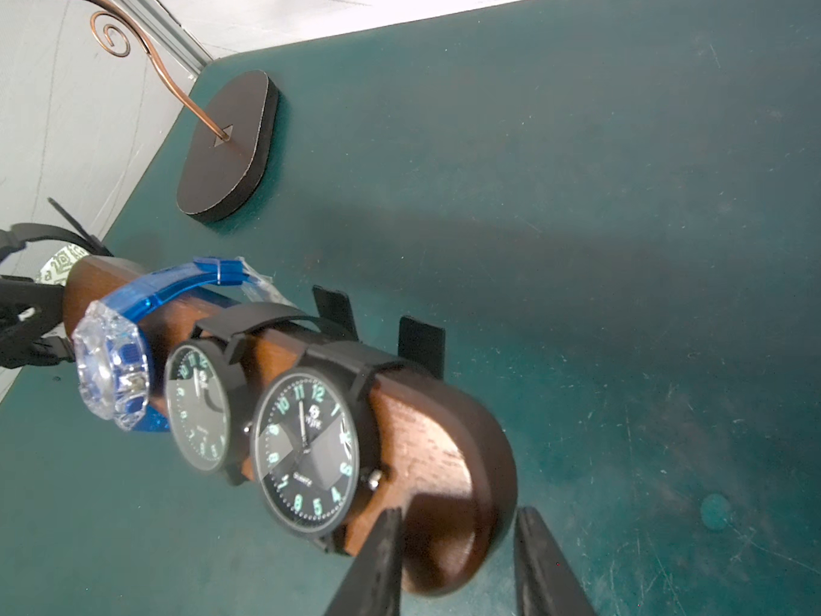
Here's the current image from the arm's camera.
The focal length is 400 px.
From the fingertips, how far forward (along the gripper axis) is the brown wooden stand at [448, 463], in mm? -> About 6 mm
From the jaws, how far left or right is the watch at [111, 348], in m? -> Left by 0.122 m
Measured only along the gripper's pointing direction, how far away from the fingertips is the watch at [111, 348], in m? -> About 0.058 m
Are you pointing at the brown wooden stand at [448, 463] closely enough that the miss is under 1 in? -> Yes
